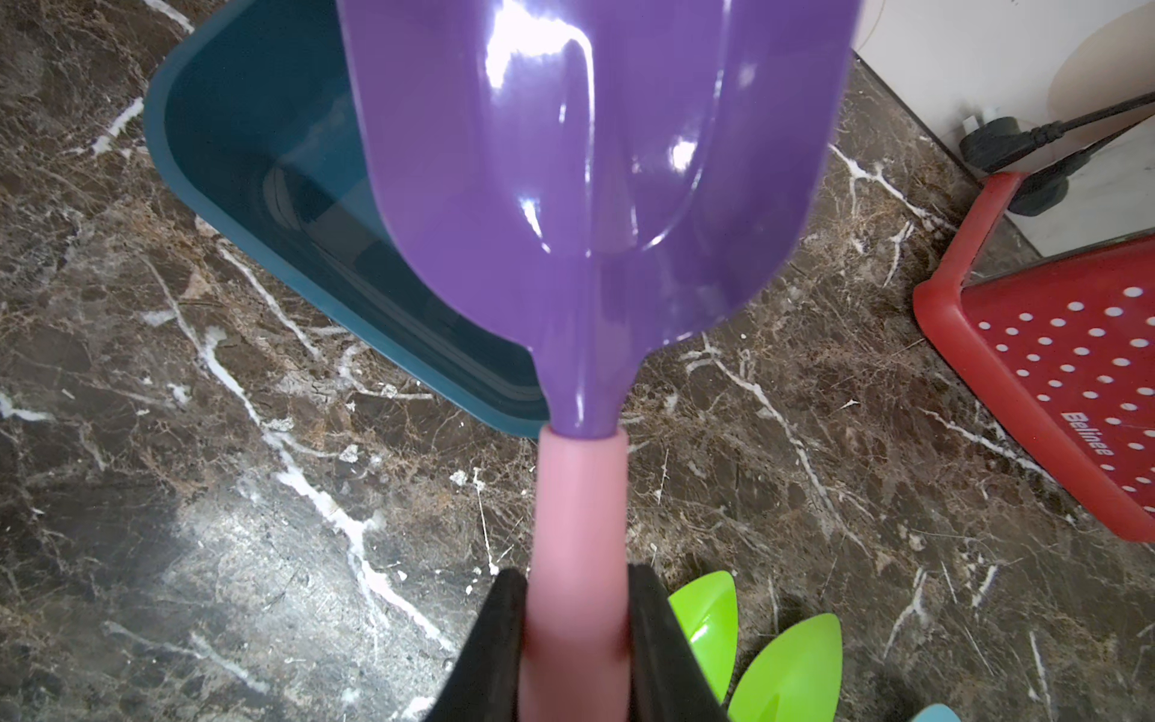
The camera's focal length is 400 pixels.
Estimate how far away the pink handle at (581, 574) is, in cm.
7.8
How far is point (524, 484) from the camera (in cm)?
25.4
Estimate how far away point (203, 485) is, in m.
0.217
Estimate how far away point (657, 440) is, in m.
0.278
